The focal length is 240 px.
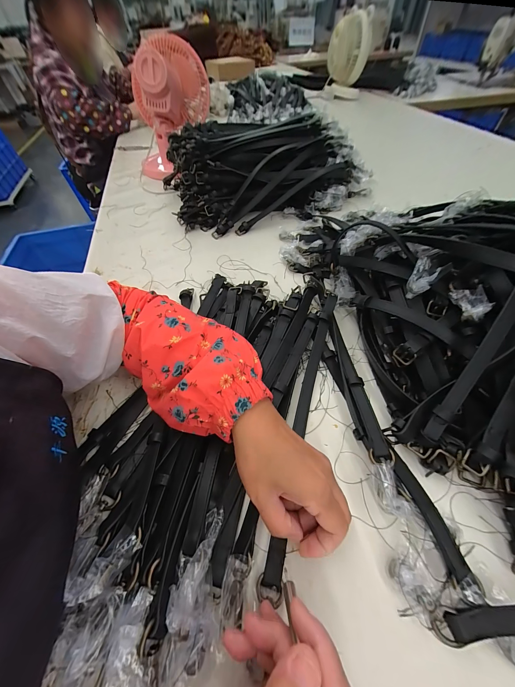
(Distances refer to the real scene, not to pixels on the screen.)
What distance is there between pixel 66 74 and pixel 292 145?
0.783m

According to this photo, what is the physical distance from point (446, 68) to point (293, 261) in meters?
1.569

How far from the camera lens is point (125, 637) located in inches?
6.62

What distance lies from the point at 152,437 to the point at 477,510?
32.6 cm

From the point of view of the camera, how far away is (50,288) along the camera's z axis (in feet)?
0.741

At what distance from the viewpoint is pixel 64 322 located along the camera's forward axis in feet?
0.733

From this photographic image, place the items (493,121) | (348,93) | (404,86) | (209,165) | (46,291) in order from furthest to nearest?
(493,121), (404,86), (348,93), (209,165), (46,291)

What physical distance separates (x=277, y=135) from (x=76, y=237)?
3.401ft

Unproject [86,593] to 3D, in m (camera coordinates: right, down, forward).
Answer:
(-0.132, 0.192, 0.188)

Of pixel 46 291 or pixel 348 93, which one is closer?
pixel 46 291

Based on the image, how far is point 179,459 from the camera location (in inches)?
10.24

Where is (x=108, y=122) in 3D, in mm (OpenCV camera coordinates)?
(-501, -742, 822)

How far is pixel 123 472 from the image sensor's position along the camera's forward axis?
0.258 metres

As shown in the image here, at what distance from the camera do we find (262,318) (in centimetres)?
36.4

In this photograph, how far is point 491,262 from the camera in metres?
0.250

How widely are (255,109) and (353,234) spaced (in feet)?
3.034

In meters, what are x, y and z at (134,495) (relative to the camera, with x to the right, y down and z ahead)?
(-0.119, 0.147, 0.237)

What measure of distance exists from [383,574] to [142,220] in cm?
70.4

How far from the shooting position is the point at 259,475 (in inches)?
7.93

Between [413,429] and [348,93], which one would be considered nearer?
[413,429]

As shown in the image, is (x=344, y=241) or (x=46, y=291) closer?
(x=46, y=291)

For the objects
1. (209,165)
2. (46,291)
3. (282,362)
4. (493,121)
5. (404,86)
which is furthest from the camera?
(493,121)

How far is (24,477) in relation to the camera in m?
0.167
